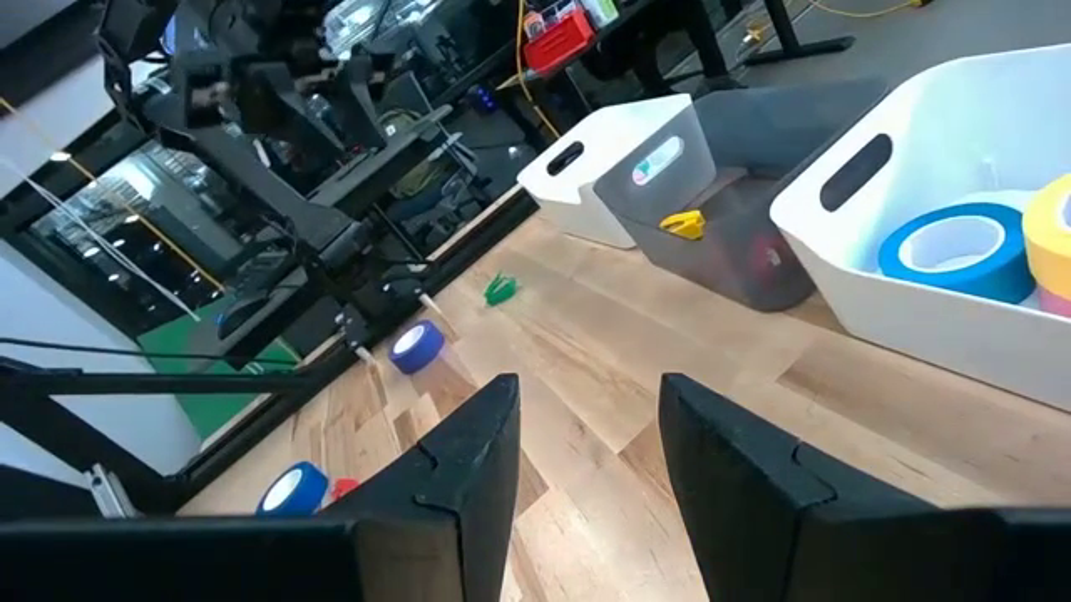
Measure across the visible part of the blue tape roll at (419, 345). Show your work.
True size ≈ 5.9 cm
Opposite edges: (397, 367), (436, 328)
Apparent size = √((436 - 397)² + (367 - 328)²) = 55 px
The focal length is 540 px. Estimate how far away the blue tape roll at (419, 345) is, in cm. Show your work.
Depth = focal length · true size / apparent size = 540 · 5.9 / 55 = 57.9 cm
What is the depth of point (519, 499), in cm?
34.0
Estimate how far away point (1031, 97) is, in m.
0.26
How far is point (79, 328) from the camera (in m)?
3.11
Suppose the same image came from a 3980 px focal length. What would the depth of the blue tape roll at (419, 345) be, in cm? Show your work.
Depth = focal length · true size / apparent size = 3980 · 5.9 / 55 = 426.9 cm
